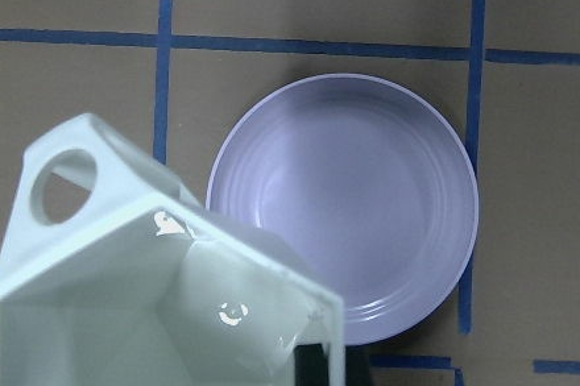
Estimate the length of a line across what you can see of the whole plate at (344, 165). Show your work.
Actual span ≈ 19.7 cm
Edges: (262, 100), (453, 287)
Apparent span = √((453 - 262)² + (287 - 100)²) = 267 px
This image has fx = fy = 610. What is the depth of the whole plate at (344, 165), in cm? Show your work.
Depth = focal length × actual span / apparent span = 610 × 19.7 / 267 = 45.0 cm
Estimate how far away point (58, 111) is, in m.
0.47
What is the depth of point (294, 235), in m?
0.47
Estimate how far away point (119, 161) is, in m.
0.16
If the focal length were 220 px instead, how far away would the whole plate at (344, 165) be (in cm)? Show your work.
Depth = focal length × actual span / apparent span = 220 × 19.7 / 267 = 16.2 cm
